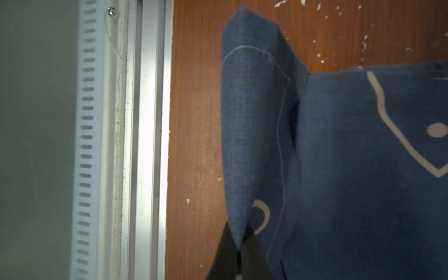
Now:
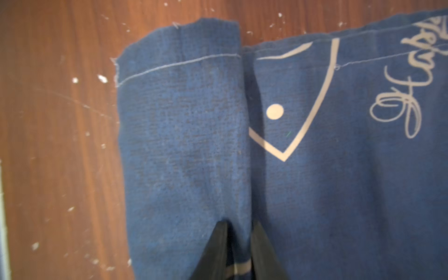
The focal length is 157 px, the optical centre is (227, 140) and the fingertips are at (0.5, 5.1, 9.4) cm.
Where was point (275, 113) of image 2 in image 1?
[438, 132]
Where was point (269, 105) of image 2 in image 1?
[431, 123]
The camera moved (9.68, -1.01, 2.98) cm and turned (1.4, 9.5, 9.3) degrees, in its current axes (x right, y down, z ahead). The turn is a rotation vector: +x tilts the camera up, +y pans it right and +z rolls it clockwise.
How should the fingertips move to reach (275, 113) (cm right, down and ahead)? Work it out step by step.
Same point in image 1: (438, 132)
Lens distortion: small
With the camera's turn undone = (438, 132) rotated by (-1.4, -9.5, -9.3) degrees = (375, 111)
Disparity in x = 375 - 275 = 100 px
Pixels from centre = 375 - 227 = 148 px
Depth = (focal length · move right - pixels from centre · move ahead) / disparity = (157 · 9.68 - 148 · 2.98) / 100 = (1519.76 - 441.04) / 100 = 1078.72 / 100 = 10.8 cm
Right of the camera ≈ 3.3 cm
Down from the camera ≈ -1.7 cm
From the fingertips = (right, down, depth) - fingertips = (3.3, -1.7, 10.8) - (0.5, 5.1, 9.4) = (2.8, -6.8, 1.4) cm
Is that point where the fingertips would close? no
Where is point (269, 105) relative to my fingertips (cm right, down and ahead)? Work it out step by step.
Same point in image 1: (431, 123)
Lens distortion: small
With the camera's turn undone = (431, 123) rotated by (-1.4, -9.5, -9.3) degrees = (369, 104)
Disparity in x = 369 - 269 = 100 px
Pixels from centre = 369 - 227 = 142 px
Depth = (focal length · move right - pixels from centre · move ahead) / disparity = (157 · 9.68 - 142 · 2.98) / 100 = (1519.76 - 423.16) / 100 = 1096.6 / 100 = 11.0 cm
Right of the camera ≈ 2.9 cm
Down from the camera ≈ -2.2 cm
From the fingertips = (right, down, depth) - fingertips = (2.9, -2.2, 11.0) - (0.5, 5.1, 9.4) = (2.4, -7.3, 1.6) cm
Is that point where the fingertips would close? no
